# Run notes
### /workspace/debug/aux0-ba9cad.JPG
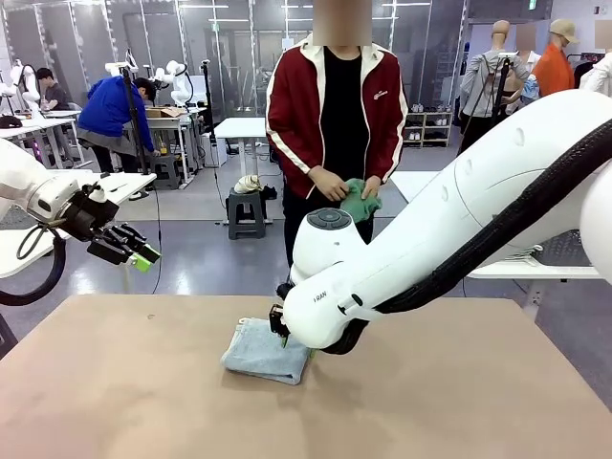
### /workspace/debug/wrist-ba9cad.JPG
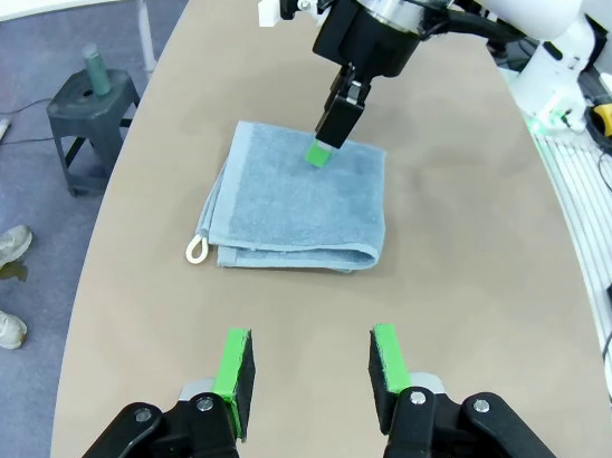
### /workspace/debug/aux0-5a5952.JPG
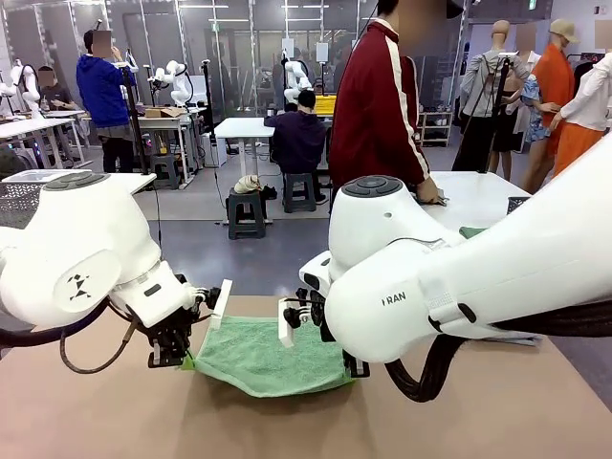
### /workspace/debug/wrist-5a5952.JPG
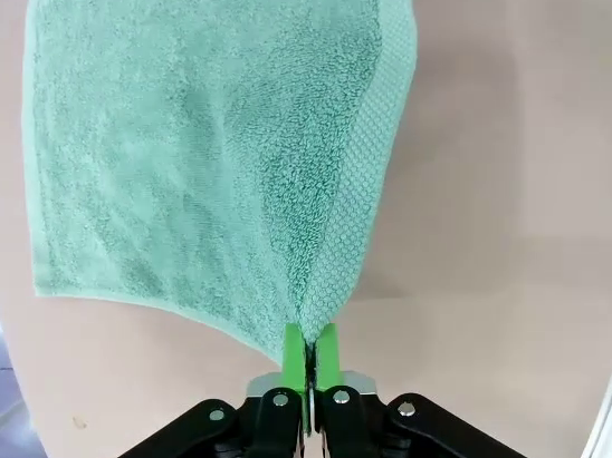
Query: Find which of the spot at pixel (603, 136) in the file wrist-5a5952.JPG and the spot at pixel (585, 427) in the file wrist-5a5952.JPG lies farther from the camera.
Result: spot at pixel (585, 427) in the file wrist-5a5952.JPG
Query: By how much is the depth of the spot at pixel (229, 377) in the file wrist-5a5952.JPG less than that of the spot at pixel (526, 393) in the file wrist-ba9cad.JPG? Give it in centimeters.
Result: 5.7
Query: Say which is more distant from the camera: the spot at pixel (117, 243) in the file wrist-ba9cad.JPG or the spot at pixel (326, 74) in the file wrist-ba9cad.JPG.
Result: spot at pixel (326, 74) in the file wrist-ba9cad.JPG
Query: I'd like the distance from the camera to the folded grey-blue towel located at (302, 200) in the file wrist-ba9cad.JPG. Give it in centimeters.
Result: 45.0
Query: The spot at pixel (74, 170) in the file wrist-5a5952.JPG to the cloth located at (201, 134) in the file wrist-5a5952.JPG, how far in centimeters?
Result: 12.4
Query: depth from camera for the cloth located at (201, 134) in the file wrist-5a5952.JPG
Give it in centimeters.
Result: 26.1
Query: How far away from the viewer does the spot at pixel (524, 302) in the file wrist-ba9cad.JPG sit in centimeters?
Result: 41.3
